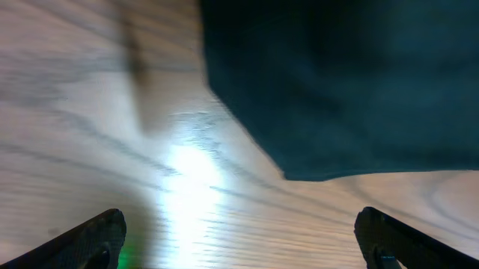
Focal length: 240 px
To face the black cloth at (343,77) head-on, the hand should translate 6.7 centimetres right and 3.7 centimetres up.
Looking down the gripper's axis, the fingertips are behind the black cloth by 8.8 centimetres.
